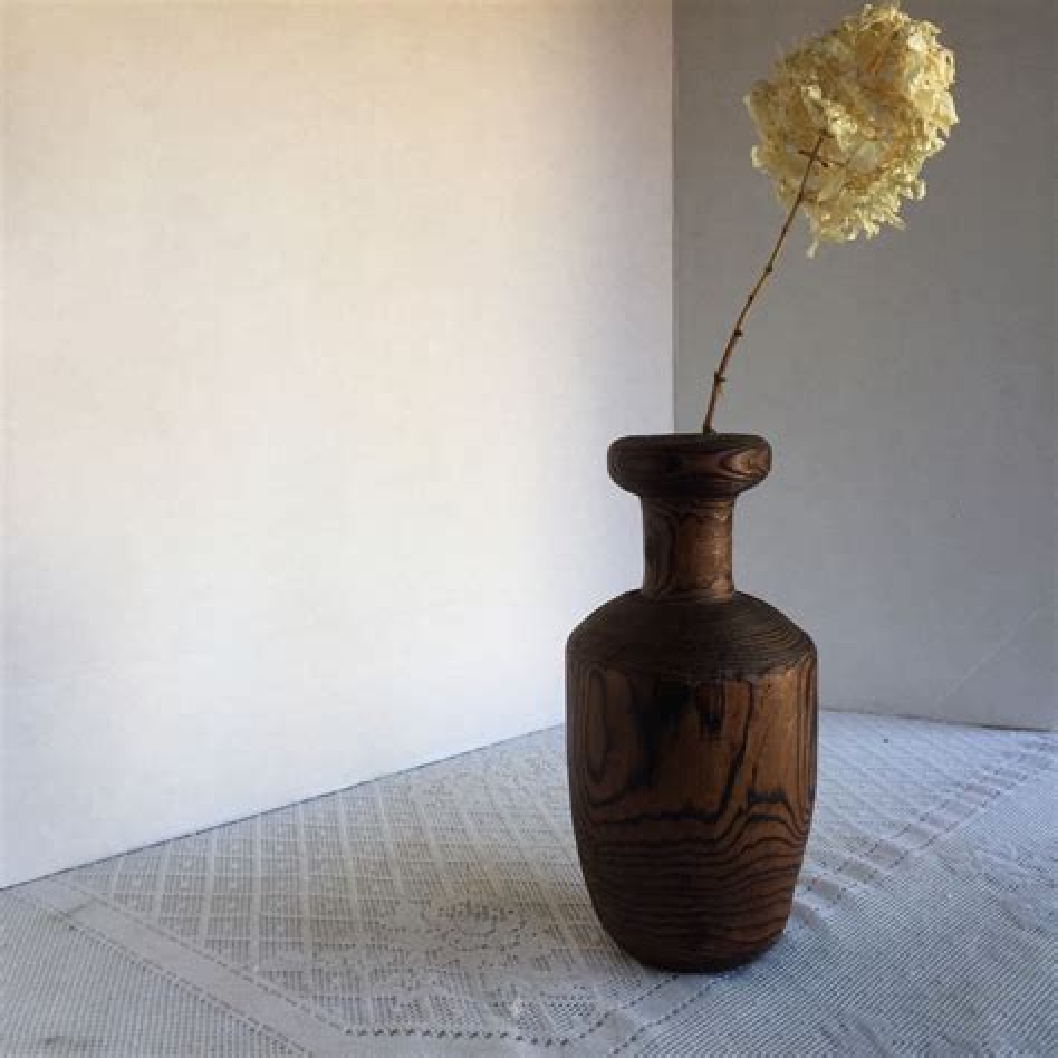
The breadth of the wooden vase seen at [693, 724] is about ninety-nine millimetres.
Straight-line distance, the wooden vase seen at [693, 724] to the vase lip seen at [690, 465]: one hundred three millimetres.
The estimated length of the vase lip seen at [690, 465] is sixty-six millimetres.
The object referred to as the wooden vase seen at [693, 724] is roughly two hundred thirteen millimetres long.
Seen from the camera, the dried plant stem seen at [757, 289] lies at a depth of seven hundred seventy-three millimetres.
